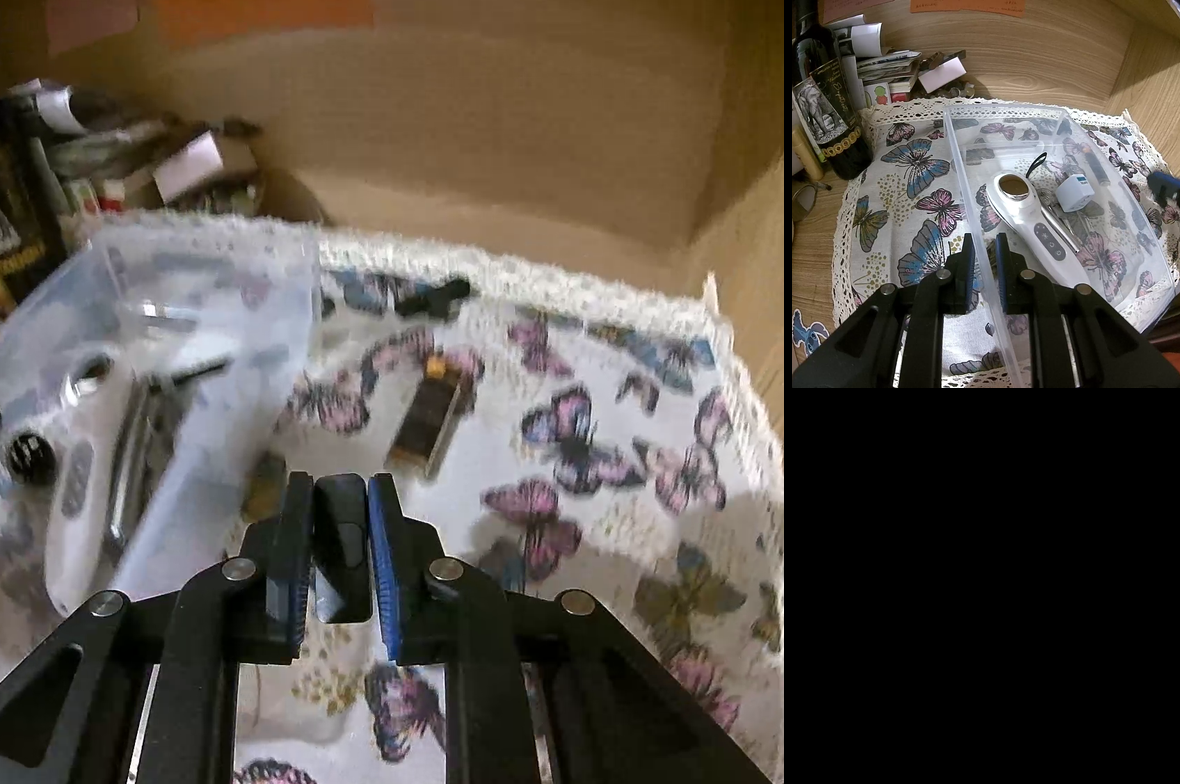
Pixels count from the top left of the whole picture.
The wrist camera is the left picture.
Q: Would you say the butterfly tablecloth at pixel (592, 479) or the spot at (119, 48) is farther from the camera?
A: Seen from the camera, of the butterfly tablecloth at pixel (592, 479) and the spot at (119, 48) the further one is the spot at (119, 48).
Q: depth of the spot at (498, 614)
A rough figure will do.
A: The camera sees the spot at (498, 614) at a depth of 7 cm.
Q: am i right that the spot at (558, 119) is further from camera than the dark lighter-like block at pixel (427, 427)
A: Yes.
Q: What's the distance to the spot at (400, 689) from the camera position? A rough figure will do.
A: The estimated depth of the spot at (400, 689) from the camera is 14 cm.
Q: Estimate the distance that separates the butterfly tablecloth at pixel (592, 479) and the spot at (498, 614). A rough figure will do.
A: Taking depth into account, the butterfly tablecloth at pixel (592, 479) and the spot at (498, 614) are 18 cm apart.
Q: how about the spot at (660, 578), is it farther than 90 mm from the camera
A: Yes.
